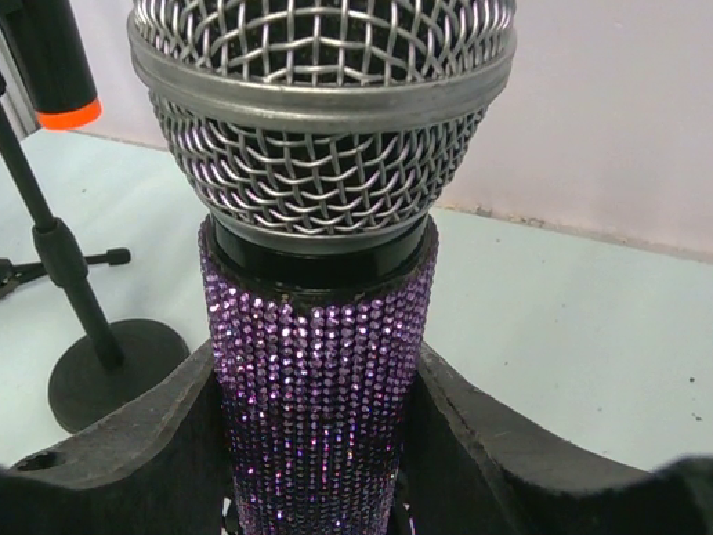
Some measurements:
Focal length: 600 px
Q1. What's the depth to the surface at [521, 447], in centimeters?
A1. 8.2

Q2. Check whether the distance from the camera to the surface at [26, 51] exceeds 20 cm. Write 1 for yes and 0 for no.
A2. 1

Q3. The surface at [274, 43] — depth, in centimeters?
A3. 6.4

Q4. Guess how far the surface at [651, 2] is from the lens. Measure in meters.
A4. 0.439

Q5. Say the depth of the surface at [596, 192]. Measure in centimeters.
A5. 54.8

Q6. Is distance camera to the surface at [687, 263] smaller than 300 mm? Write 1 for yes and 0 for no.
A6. 0

